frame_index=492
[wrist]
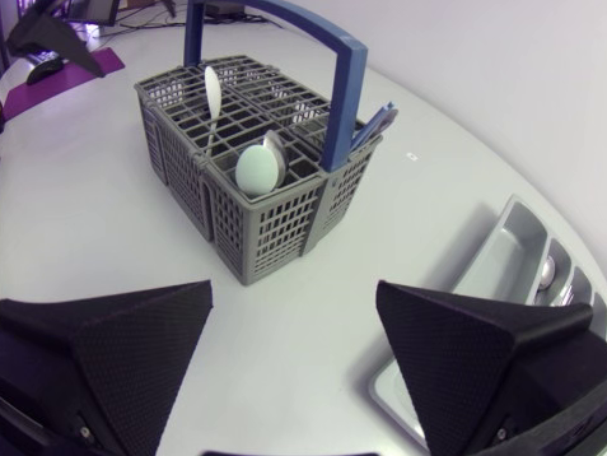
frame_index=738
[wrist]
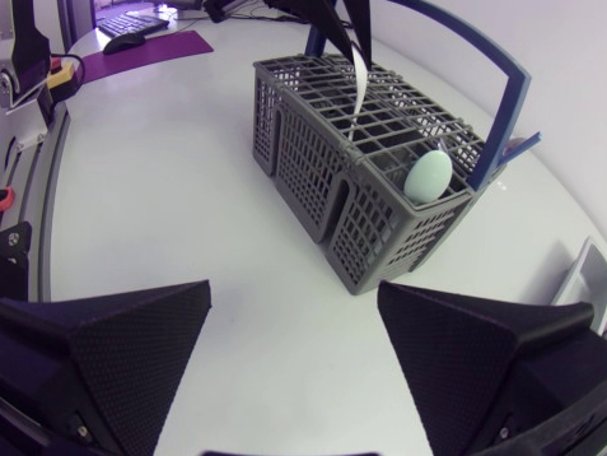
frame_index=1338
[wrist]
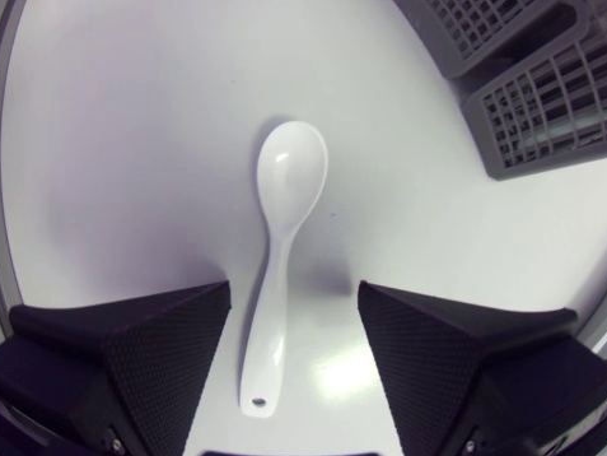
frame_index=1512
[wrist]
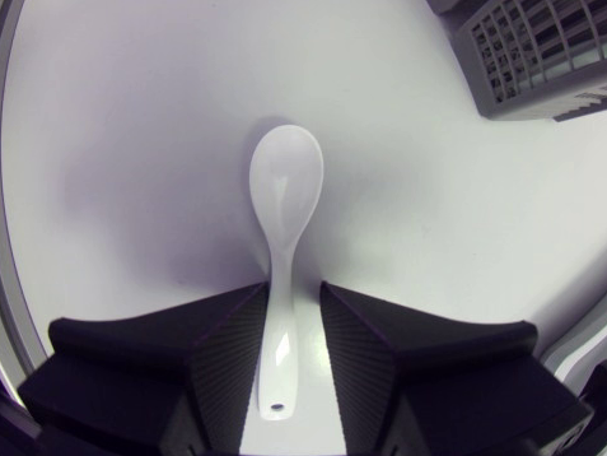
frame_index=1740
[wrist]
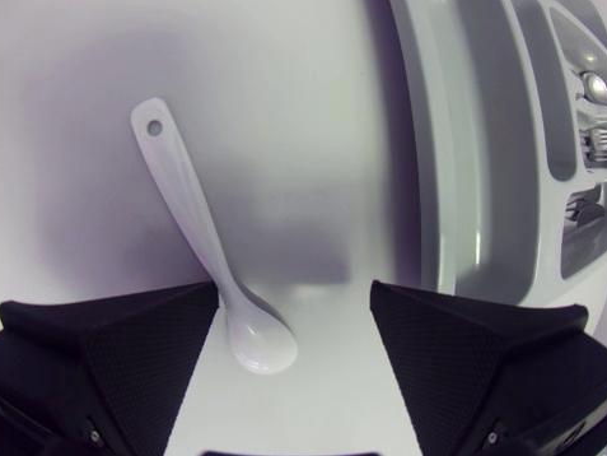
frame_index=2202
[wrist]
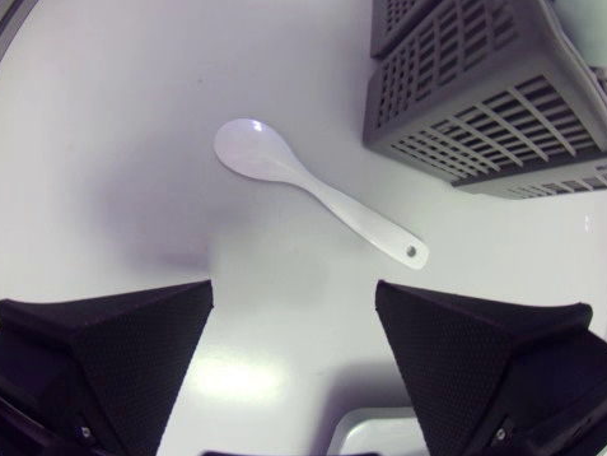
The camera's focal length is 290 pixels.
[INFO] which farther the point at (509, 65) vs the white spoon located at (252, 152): The white spoon located at (252, 152).
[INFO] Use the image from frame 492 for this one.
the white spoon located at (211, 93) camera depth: 200 millimetres.
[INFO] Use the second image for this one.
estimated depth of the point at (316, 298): 241 millimetres.
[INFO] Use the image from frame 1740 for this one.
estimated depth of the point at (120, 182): 99 millimetres.
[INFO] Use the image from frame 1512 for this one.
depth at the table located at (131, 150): 106 millimetres.
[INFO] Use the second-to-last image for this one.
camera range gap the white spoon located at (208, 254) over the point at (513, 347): 72 millimetres.
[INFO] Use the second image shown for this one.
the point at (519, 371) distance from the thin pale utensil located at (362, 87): 201 millimetres.
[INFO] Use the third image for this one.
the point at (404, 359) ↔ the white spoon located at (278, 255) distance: 66 millimetres.
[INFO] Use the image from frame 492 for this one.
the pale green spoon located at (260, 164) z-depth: 155 millimetres.
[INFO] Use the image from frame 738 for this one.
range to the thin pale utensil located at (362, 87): 191 millimetres.
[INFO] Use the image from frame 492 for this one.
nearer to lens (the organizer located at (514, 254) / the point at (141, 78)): The organizer located at (514, 254).
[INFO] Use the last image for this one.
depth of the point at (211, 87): 132 millimetres.
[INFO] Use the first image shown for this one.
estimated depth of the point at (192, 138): 209 millimetres.
